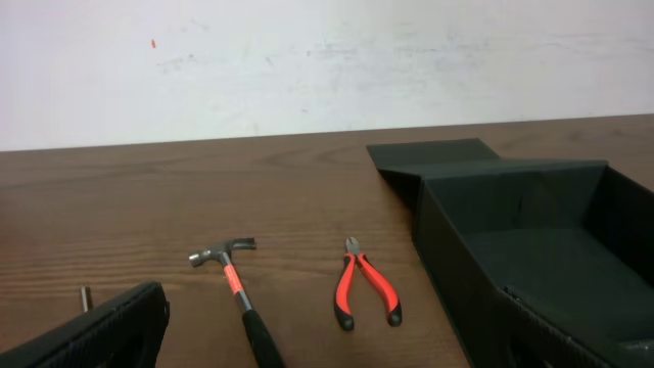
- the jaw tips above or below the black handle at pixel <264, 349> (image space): above
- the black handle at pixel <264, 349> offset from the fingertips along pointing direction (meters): 0.099
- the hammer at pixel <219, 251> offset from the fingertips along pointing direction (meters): 0.206
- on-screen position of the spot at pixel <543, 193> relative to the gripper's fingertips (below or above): above
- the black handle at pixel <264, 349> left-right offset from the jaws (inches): left: 1.9
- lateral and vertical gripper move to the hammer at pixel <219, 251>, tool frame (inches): left: 4.5 / down: 5.5
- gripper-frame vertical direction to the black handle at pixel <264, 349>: down
